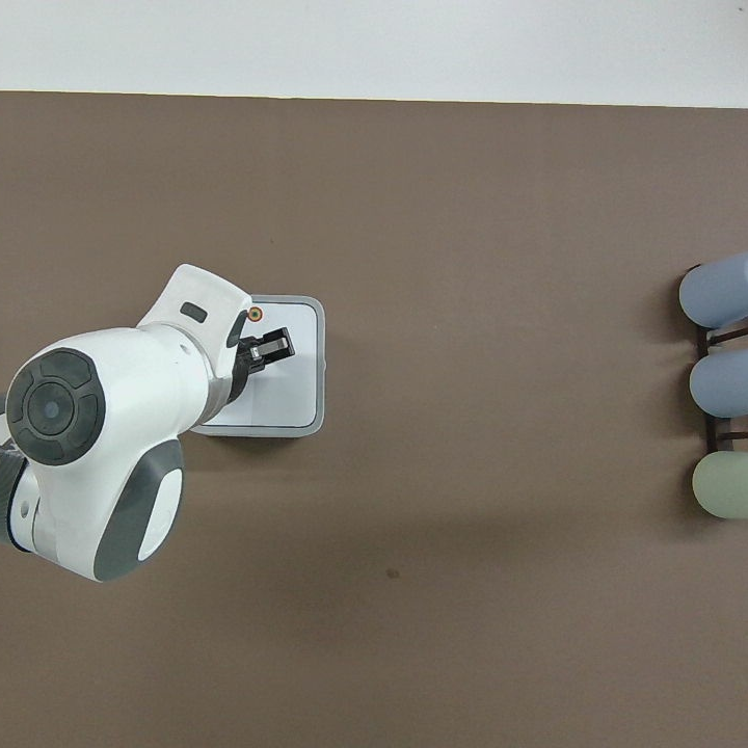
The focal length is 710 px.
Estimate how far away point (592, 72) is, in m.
0.941
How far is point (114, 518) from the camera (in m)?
0.473
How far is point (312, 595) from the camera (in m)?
0.848
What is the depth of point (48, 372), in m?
0.437
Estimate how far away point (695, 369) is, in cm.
87.4
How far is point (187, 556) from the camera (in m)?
0.850
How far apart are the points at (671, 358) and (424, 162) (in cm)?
39.6
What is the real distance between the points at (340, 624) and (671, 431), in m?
0.471
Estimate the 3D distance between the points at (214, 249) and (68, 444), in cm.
51.1
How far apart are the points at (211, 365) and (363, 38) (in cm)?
61.9
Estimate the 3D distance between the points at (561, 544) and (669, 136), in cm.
54.8
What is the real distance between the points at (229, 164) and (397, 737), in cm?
72.7
